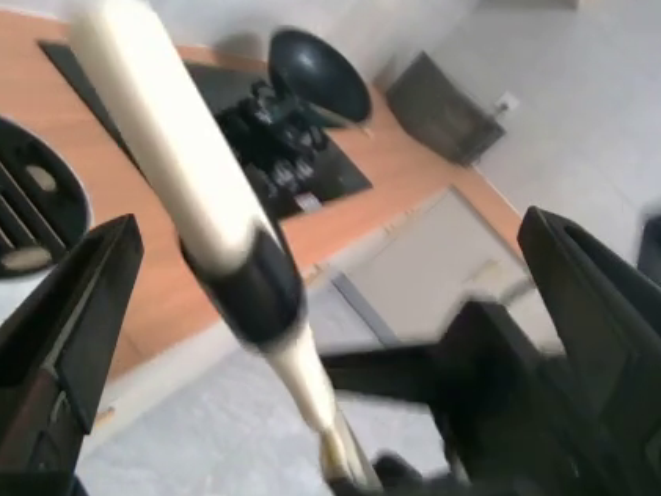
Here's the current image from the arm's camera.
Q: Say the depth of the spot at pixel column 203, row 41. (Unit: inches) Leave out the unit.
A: 43.5
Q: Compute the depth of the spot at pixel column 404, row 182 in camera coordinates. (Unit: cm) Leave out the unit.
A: 142.3
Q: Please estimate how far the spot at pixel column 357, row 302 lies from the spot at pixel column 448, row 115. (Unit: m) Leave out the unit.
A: 0.849
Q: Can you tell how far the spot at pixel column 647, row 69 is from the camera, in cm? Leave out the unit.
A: 171.8
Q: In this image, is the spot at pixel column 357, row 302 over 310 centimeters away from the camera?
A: no
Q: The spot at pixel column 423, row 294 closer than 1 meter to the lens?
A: no
